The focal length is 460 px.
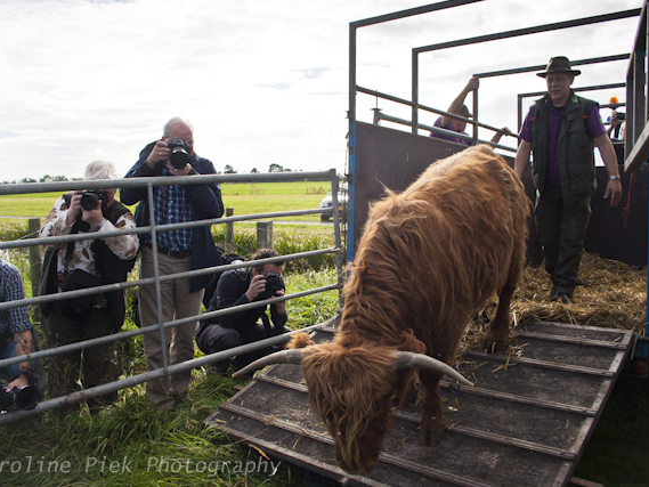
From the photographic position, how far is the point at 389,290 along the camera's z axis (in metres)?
2.81

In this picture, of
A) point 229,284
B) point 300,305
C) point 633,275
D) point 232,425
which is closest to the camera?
point 232,425

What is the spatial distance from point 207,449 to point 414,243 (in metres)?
1.97

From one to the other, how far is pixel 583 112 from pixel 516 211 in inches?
53.8

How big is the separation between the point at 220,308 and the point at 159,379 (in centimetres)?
91

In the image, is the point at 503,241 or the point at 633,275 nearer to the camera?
the point at 503,241

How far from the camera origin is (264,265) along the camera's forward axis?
4.32m

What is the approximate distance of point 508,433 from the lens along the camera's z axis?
2890 mm

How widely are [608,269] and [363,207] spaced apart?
350cm

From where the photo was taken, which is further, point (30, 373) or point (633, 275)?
point (633, 275)

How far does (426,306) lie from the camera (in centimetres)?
294

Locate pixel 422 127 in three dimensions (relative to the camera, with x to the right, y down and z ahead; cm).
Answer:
(118, -140, 553)

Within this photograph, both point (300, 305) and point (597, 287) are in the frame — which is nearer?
point (597, 287)

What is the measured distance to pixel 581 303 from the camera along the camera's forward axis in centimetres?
439

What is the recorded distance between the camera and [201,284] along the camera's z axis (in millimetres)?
3830

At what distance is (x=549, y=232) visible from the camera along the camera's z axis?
4.88m

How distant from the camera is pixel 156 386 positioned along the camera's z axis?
3.66 m

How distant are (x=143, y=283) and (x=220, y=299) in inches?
44.3

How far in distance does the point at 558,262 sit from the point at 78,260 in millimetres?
4375

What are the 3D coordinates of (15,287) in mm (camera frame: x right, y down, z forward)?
(-2180, 314, 3248)

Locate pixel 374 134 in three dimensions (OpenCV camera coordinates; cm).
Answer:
(50, -109, 457)

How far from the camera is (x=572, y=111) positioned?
444 cm

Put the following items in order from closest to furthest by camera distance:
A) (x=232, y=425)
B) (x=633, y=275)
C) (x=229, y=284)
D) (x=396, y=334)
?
(x=396, y=334)
(x=232, y=425)
(x=229, y=284)
(x=633, y=275)
